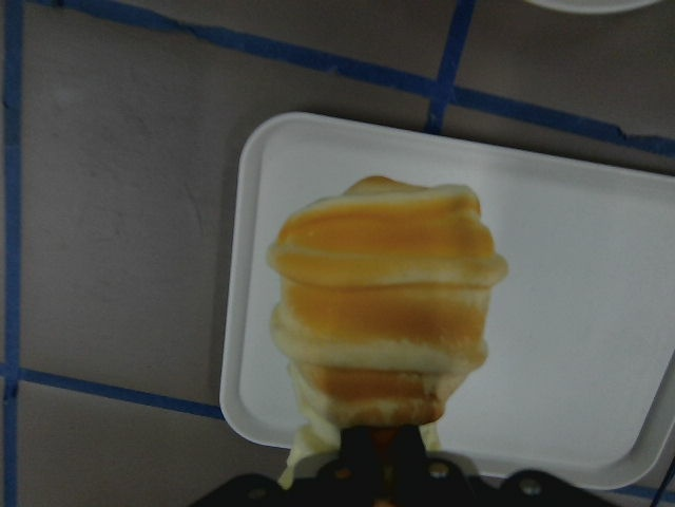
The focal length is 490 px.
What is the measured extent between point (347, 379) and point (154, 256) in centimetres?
20.5

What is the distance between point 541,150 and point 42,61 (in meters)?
0.287

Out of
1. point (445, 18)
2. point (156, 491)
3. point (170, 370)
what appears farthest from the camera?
point (156, 491)

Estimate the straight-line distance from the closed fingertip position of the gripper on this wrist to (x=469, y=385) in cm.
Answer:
19.0

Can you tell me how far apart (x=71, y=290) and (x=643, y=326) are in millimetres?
371

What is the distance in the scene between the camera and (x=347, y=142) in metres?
0.282

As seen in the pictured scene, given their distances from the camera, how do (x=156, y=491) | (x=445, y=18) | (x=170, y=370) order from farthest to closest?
(x=156, y=491) > (x=170, y=370) > (x=445, y=18)

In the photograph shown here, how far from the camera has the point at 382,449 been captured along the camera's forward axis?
13.8cm

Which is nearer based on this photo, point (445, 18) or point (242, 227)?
point (445, 18)

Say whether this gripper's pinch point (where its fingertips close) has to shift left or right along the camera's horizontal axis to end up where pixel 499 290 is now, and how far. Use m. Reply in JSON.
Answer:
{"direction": "right", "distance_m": 0.089}

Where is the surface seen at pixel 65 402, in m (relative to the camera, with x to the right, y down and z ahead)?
(-0.193, 0.105, 0.344)

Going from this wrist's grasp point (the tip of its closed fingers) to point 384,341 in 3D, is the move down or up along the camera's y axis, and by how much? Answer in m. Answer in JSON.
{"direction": "up", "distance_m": 0.032}

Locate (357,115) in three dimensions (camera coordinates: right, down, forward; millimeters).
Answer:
(10, -79, 280)

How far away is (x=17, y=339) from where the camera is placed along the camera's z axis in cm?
32.9

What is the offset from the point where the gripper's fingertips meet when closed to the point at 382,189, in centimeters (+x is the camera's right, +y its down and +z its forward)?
(0.3, -7.9, 0.6)

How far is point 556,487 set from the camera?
10.5 cm

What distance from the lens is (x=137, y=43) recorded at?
269 mm

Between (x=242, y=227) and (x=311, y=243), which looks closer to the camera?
(x=311, y=243)

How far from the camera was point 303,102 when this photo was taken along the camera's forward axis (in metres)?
0.278

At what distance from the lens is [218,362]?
33.2cm

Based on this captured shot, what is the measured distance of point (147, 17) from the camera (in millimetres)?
265

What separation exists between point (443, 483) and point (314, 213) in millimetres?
88

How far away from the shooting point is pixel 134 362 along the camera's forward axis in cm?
33.3

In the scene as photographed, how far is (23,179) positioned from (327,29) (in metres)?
0.201

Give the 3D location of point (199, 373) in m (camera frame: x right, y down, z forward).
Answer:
(-0.095, 0.082, 0.335)

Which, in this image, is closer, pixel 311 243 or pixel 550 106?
pixel 311 243

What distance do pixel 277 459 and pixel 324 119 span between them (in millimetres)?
241
